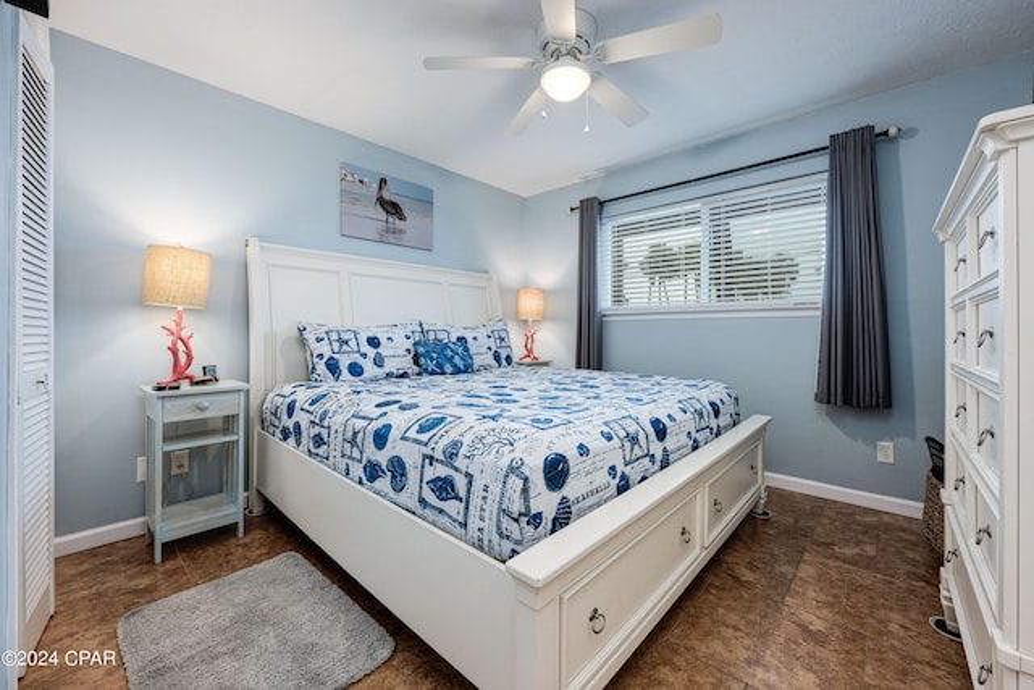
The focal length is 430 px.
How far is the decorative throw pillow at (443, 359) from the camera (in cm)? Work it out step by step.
Edge pixels: (414, 358), (473, 358)
True size ≈ 39.3 cm
Size in the image = 473 - 414 = 59 px
Distance = focal length * true size / size in the image = 430 * 39.3 / 59 = 286.4 cm
